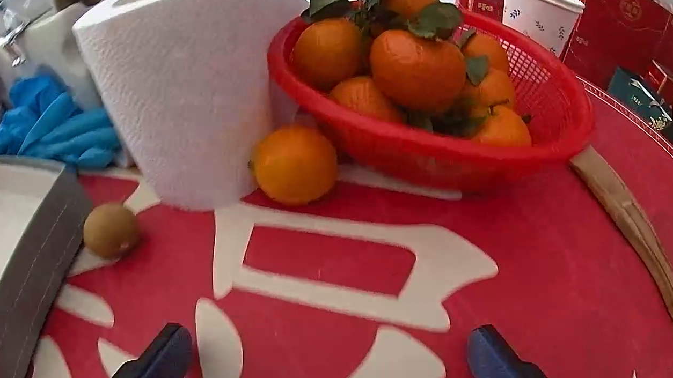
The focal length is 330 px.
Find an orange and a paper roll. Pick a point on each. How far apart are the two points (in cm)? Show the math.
Orange: pixel (293, 163), depth ≈ 12.7 cm
Paper roll: pixel (174, 51), depth ≈ 8.8 cm
Offset in the image plane ≈ 4.9 cm
Depth offset = 12.7 - 8.8 = 3.9 cm
Straight-line distance = sqrt(offset in the image plane^2 + depth offset^2) = sqrt(4.9^2 + 3.9^2) = 6.3 cm
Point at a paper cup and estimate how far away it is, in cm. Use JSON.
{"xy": [538, 8], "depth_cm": 16.6}
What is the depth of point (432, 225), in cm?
14.2
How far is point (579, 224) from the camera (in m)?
0.139
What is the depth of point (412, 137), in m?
0.099
